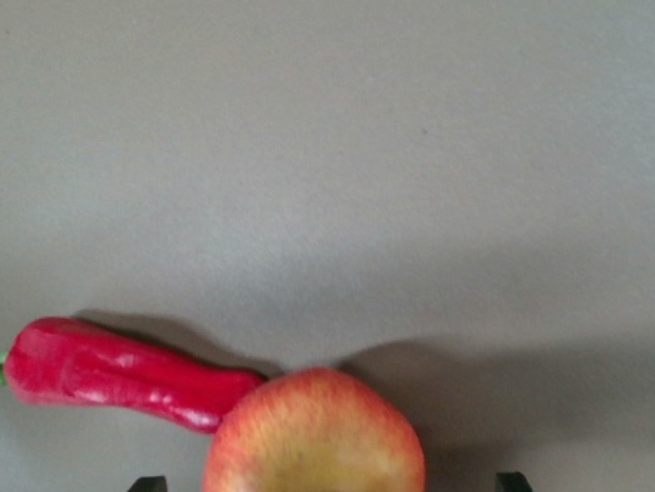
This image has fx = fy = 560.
The shiny red chili pepper @ (125, 369) from the spot @ (316, 485), distance (mm)? Number only.
109
Of the two, the spot @ (316, 485) and the shiny red chili pepper @ (125, 369), which one is farther back?
shiny red chili pepper
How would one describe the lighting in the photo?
The lighting is fairly dim, with soft shadows falling across the grey surface.
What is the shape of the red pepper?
The pepper is elongated and slightly curved, narrowing toward one end.
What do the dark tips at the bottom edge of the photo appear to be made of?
Black plastic or rubber
